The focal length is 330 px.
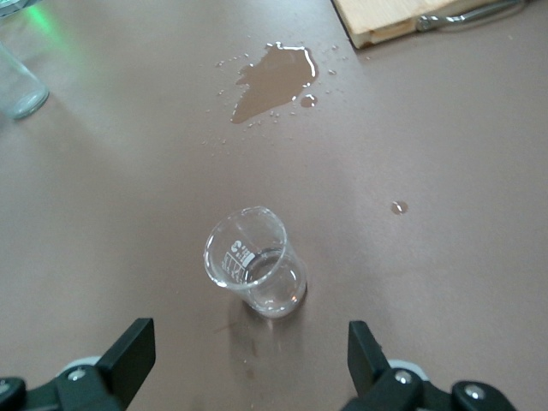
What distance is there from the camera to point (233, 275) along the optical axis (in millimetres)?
215

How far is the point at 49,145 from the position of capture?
42.5 cm

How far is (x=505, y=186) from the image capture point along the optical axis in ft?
0.72

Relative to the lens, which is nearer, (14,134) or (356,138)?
(356,138)

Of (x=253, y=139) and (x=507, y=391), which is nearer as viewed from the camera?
(x=507, y=391)

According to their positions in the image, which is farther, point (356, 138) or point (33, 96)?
point (33, 96)

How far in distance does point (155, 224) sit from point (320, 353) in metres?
0.18

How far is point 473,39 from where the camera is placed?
0.30 m

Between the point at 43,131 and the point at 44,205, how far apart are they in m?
0.15

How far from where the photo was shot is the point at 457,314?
0.19 m

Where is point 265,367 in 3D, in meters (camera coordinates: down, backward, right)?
(0.099, -0.203, -0.007)

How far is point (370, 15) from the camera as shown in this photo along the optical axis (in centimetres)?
34.0

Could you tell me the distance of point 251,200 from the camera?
0.28 m

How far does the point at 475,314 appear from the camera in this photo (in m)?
0.18

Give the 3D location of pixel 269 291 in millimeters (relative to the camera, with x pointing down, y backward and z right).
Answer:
(53, -208, -4)

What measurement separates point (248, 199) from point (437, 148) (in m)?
0.15

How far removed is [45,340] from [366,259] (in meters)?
0.26

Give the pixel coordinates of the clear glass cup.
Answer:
(255,272)
